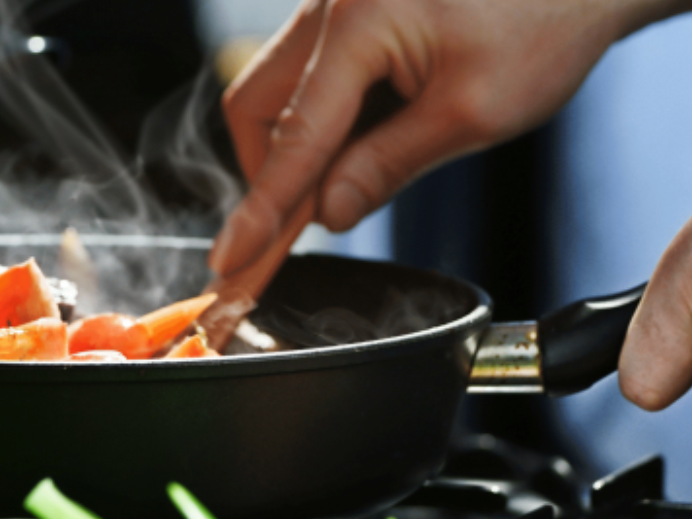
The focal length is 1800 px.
At what distance from the camera does the pan handle at 556,348 appear?
Answer:
Around 63.6 centimeters
To pick up the pan handle at 556,348, how wide is it across?
Answer:
Around 2.8 centimeters
